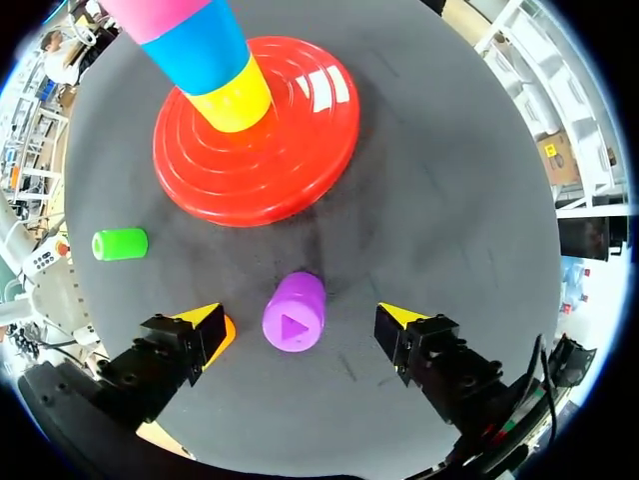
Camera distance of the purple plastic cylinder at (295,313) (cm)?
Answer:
9.2 centimeters
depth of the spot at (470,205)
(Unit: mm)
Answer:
135 millimeters
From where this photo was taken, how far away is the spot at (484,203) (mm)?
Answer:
134 millimeters
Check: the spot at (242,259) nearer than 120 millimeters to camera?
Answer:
no
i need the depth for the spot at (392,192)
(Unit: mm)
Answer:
141 millimeters
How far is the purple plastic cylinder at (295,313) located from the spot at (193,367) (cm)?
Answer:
5.2 centimeters
